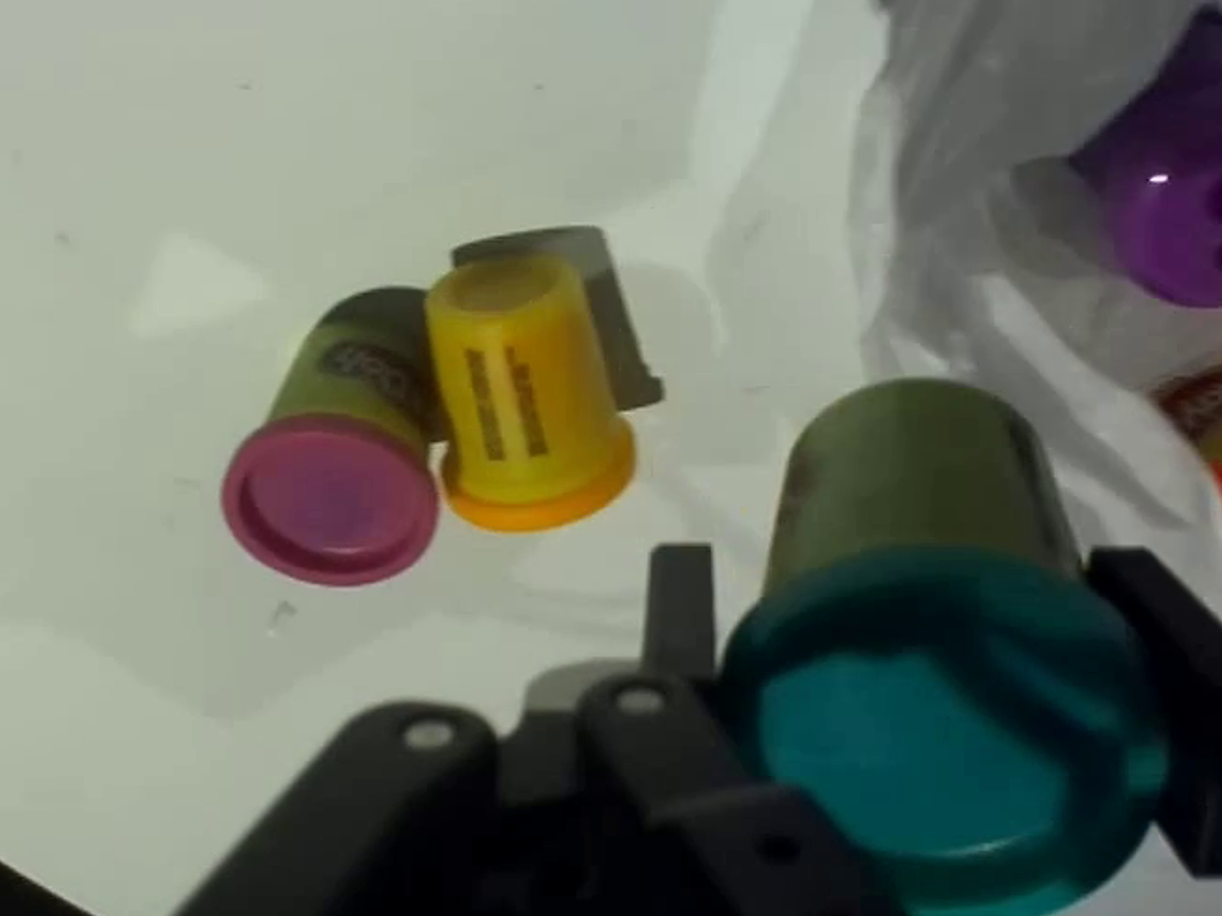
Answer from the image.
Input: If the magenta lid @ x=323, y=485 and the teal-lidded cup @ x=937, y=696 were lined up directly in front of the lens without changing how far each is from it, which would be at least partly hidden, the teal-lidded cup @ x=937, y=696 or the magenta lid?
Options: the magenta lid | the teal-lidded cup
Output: the magenta lid
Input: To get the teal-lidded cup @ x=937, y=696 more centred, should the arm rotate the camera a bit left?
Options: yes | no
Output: no
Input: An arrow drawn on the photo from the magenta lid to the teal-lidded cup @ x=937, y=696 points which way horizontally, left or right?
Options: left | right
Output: right
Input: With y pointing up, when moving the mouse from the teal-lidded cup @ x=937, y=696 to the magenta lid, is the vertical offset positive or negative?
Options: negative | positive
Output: positive
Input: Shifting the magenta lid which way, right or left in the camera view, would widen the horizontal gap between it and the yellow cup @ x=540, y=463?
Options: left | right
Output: left
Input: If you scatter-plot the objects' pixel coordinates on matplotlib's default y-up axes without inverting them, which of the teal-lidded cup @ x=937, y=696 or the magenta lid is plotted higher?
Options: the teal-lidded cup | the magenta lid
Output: the teal-lidded cup
